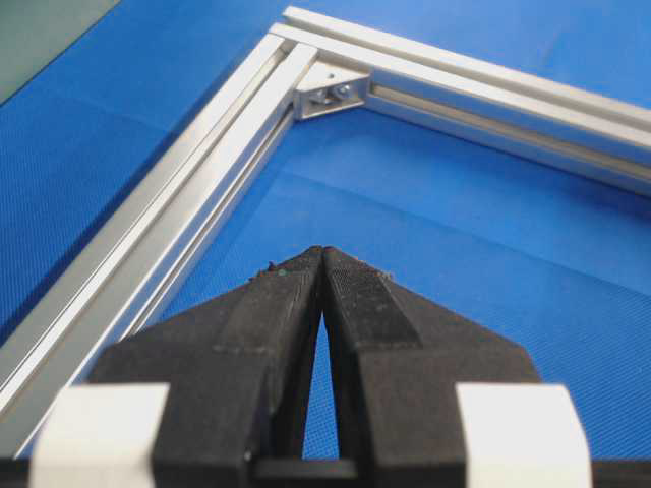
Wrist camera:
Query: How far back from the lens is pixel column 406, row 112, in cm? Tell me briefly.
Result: The distance from the camera to pixel column 406, row 112 is 33.3cm.
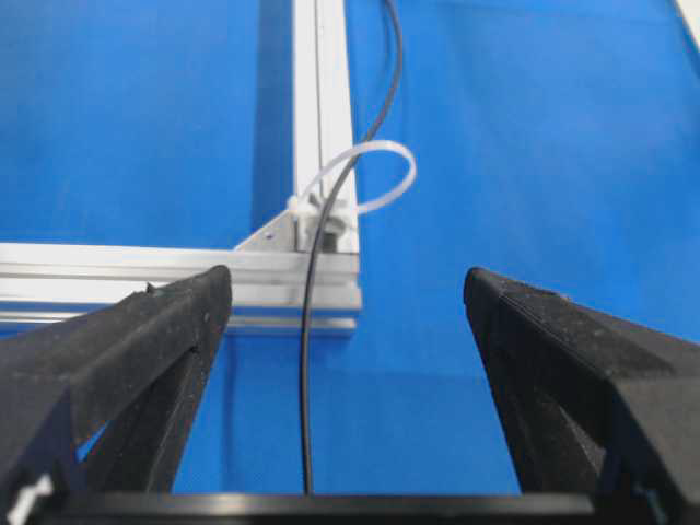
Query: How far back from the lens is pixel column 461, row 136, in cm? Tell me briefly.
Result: The distance from the camera to pixel column 461, row 136 is 42.6cm.
